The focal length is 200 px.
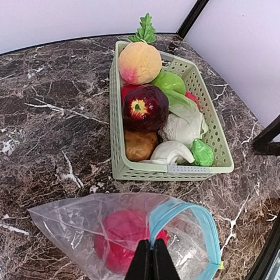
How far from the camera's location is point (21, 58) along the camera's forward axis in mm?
380

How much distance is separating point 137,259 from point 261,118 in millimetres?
787

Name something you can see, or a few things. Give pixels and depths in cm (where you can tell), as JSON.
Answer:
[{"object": "brown toy potato", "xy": [141, 144], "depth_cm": 30.9}, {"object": "peach-coloured toy fruit", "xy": [139, 63], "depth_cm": 30.8}, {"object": "blue zipper", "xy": [164, 216]}, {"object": "small bright green toy vegetable", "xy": [201, 153], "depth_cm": 28.6}]

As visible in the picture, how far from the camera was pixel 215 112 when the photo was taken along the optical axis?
38.8cm

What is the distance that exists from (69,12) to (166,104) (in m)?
0.39

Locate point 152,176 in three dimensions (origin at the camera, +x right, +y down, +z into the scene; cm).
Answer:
(1.9, 5.8, 31.8)

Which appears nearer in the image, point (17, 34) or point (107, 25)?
point (17, 34)

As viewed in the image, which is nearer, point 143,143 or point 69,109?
point 143,143

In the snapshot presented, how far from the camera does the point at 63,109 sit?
0.36 m

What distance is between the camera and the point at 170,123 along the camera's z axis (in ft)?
1.05

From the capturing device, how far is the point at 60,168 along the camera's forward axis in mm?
300

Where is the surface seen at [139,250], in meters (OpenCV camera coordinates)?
(-0.001, 0.048, 0.078)

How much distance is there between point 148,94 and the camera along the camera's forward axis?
260mm

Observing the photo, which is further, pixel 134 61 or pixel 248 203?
pixel 248 203

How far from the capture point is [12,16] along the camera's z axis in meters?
0.33

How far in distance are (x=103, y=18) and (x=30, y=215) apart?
540mm

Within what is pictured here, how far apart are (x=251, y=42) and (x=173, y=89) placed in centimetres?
50.6

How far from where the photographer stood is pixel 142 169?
258 mm
